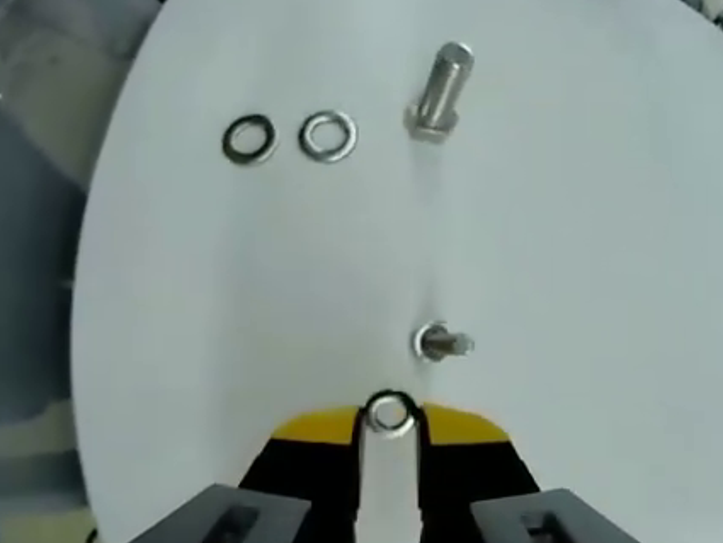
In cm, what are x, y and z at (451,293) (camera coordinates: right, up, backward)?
(4.9, -1.2, -19.4)

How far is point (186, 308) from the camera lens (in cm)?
18.6

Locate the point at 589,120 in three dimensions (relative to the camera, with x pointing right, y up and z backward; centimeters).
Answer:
(17.6, 11.5, -22.1)

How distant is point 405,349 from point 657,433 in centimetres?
21.4

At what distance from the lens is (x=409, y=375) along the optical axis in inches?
7.32

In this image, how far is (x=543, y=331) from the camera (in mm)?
193

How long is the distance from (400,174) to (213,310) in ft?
0.432

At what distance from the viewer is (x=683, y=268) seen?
0.672ft

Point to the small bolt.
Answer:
[439,339]

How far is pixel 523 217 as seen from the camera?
0.668 ft

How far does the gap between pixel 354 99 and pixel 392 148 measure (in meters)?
0.043

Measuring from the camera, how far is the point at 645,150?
0.722 ft

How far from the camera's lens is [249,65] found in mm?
214

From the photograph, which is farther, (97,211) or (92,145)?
(92,145)

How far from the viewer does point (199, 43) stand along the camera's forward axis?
218mm

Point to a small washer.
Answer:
(390, 417)

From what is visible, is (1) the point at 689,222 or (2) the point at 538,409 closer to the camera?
(2) the point at 538,409

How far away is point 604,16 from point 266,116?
373 mm
